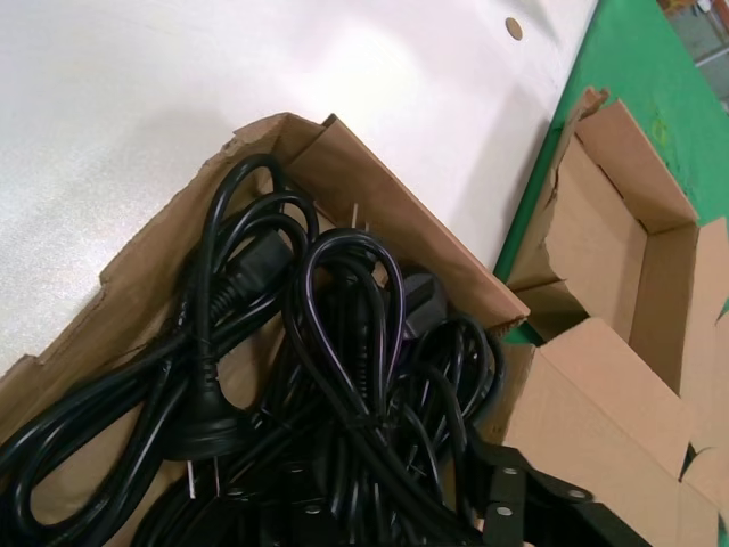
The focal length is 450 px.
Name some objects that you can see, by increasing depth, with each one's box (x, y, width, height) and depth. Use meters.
- brown cardboard box: [0, 114, 529, 432], 0.246 m
- brown cardboard box: [482, 318, 236, 229], 0.299 m
- brown cardboard box: [508, 91, 218, 302], 0.472 m

